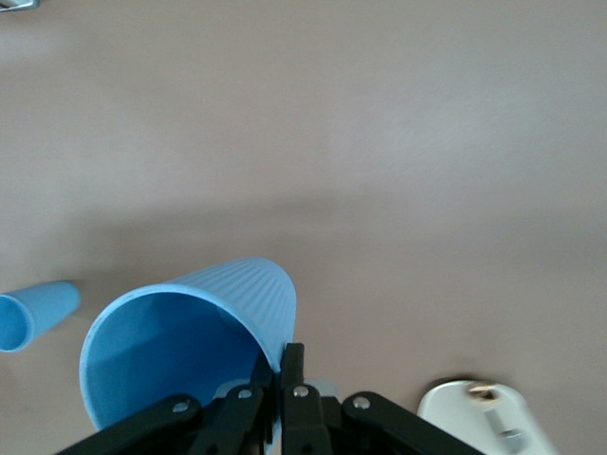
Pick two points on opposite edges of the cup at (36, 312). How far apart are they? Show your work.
Actual span ≈ 7.0 cm
Opposite edges: (30, 286), (42, 333)
Span in the image = √((42 − 30)² + (333 − 286)²) = 49 px
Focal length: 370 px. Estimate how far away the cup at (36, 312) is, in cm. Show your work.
Distance from the camera = focal length × actual span / span in the image = 370 × 7.0 / 49 = 52.9 cm
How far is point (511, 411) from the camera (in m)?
0.44
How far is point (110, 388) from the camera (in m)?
0.15
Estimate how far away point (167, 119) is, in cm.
52.5
